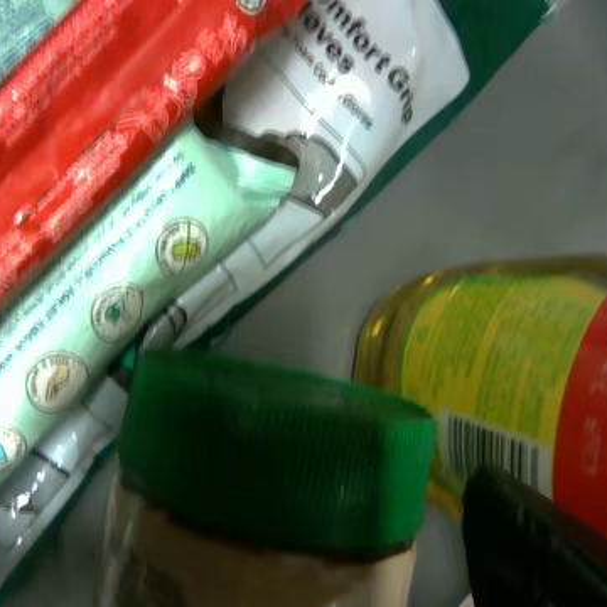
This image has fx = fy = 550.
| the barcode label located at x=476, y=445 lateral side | right |
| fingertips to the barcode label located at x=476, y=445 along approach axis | 1.3 cm |
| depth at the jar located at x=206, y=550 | 8.1 cm |
